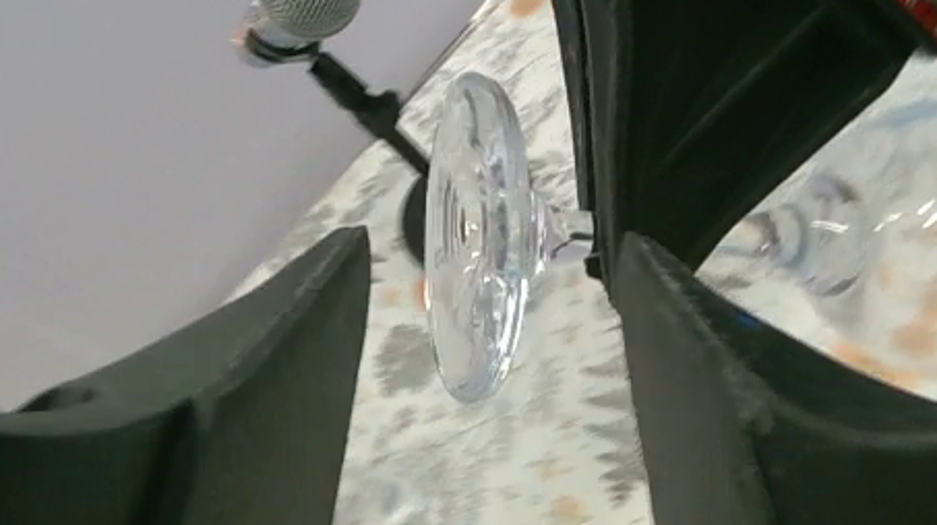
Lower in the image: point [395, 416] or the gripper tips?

point [395, 416]

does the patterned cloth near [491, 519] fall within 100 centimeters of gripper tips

yes

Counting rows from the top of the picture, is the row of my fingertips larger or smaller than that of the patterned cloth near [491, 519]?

smaller

